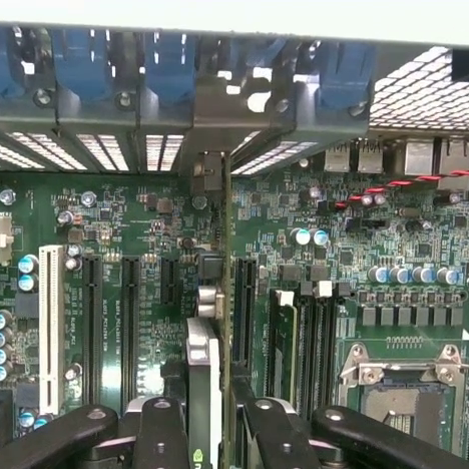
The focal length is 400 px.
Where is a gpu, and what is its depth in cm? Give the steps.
Pixel: (202, 366)
Edges: (189, 399), (221, 398)
Size in the image = √((221 − 189)² + (399 − 398)²) = 32 px
True size ≈ 1.0 cm
Depth = focal length × true size / size in the image = 400 × 1.0 / 32 = 12.5 cm
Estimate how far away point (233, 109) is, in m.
0.104
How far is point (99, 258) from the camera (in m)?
0.210
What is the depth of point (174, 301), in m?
0.209
